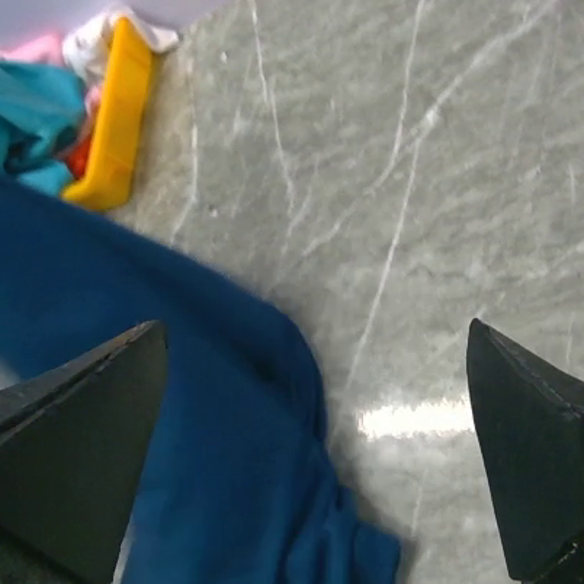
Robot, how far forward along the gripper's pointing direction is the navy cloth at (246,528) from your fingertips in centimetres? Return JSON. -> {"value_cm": 1.8}
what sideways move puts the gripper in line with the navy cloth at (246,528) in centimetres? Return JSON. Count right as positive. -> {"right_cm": -5.0}
